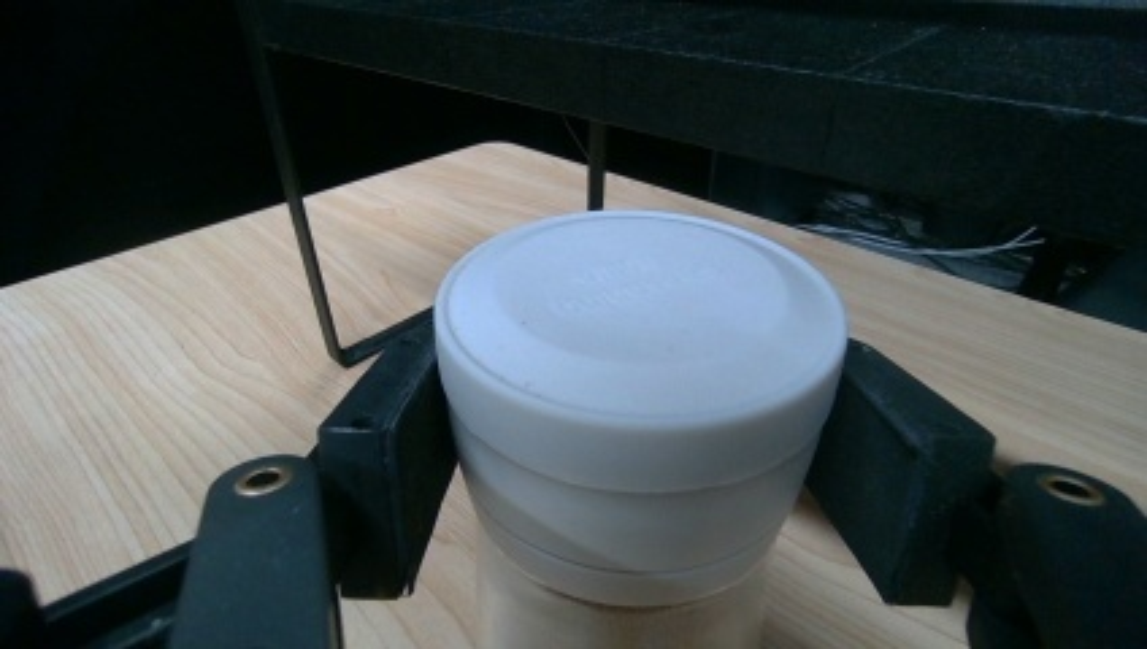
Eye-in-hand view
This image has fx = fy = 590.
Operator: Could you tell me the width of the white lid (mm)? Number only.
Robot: 52
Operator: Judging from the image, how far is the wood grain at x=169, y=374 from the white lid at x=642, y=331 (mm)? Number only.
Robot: 312
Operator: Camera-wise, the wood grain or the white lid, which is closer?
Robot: white lid
